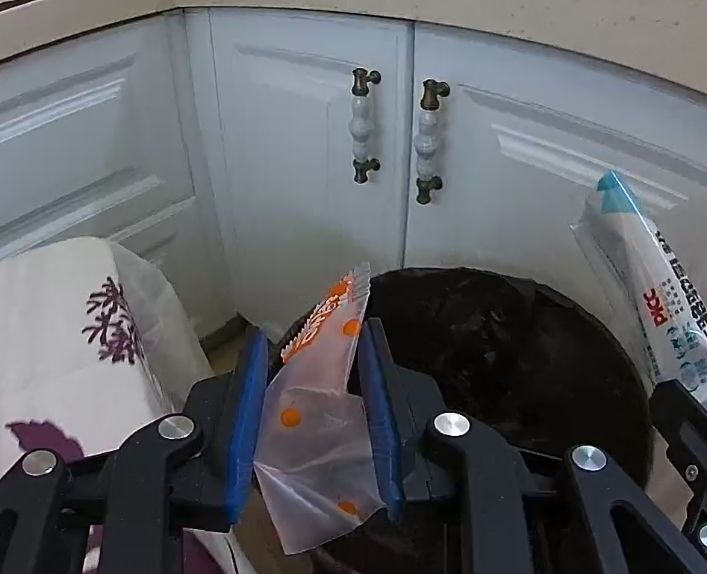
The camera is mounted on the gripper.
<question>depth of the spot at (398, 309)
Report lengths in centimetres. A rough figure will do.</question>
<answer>approximately 38 centimetres</answer>
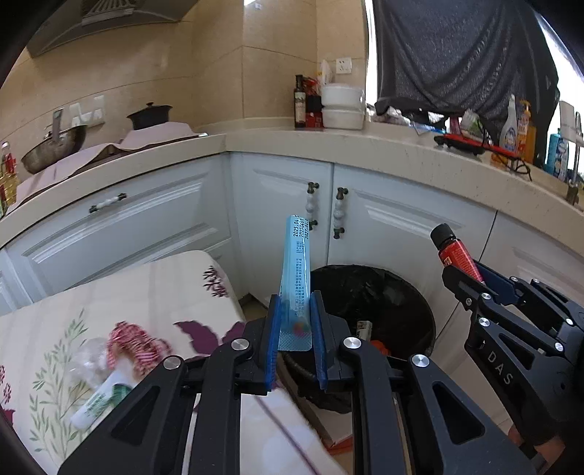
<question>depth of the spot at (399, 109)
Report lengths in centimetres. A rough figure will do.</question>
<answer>approximately 67 centimetres</answer>
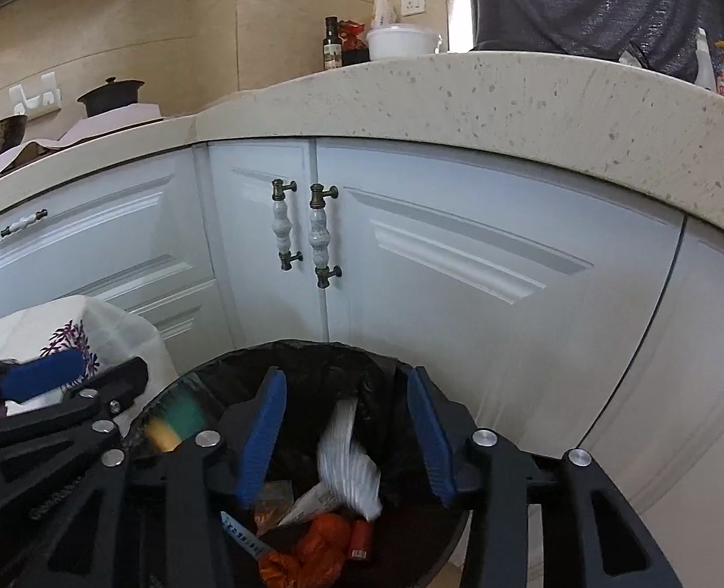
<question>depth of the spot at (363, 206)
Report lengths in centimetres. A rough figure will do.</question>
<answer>approximately 31 centimetres</answer>
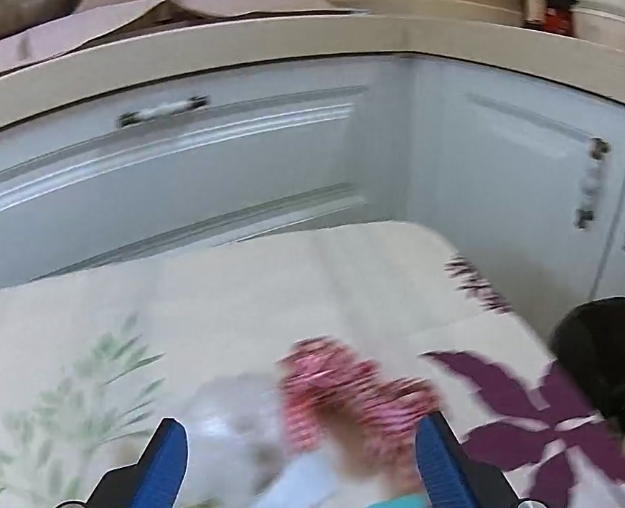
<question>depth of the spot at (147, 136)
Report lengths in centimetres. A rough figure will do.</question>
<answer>approximately 54 centimetres</answer>
